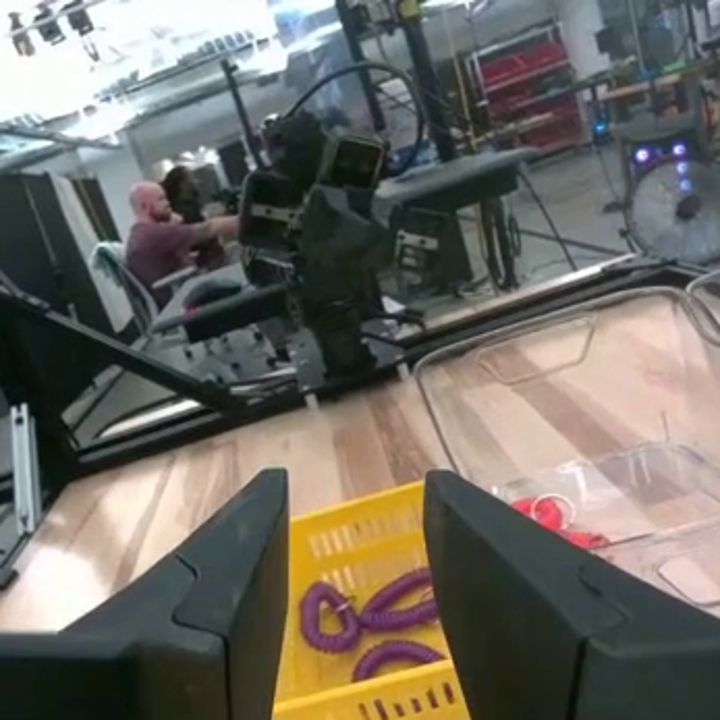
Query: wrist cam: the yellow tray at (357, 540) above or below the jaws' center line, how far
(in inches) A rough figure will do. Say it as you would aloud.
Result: Seven inches down
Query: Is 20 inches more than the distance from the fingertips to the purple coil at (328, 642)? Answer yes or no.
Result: Yes
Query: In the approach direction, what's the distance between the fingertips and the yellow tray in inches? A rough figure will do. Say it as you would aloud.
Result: Ten inches
